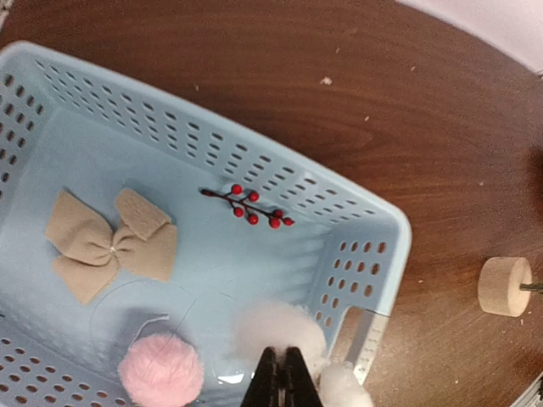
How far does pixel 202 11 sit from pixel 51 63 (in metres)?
0.173

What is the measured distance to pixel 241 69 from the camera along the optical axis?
23.6 cm

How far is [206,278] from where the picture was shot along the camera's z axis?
20.6cm

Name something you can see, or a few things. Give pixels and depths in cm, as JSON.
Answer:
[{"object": "pink pompom", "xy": [160, 369], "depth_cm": 15.4}, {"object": "white fluffy pompom", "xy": [278, 328], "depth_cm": 9.9}, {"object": "basket", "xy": [372, 220], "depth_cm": 18.5}, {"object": "red berry sprig", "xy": [249, 209], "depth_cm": 21.8}, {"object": "beige bow", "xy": [109, 242], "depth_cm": 17.8}]

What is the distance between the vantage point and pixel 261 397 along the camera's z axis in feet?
0.206

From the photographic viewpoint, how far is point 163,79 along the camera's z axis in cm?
21.5

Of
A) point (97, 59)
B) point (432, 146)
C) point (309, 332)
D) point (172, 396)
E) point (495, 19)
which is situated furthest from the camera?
point (495, 19)

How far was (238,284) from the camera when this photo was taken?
0.213m

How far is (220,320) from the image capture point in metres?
0.205

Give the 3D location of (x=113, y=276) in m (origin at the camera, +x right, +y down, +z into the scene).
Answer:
(-0.120, 0.047, 0.179)

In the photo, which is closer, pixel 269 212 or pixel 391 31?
pixel 269 212

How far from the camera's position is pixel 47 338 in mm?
162

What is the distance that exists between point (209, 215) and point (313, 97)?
0.478ft

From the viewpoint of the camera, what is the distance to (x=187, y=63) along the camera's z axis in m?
0.222

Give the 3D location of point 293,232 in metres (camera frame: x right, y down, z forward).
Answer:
(0.012, 0.016, 0.231)

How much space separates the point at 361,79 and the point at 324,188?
0.177 m

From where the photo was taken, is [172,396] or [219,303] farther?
[219,303]

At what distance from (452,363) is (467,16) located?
1.928ft
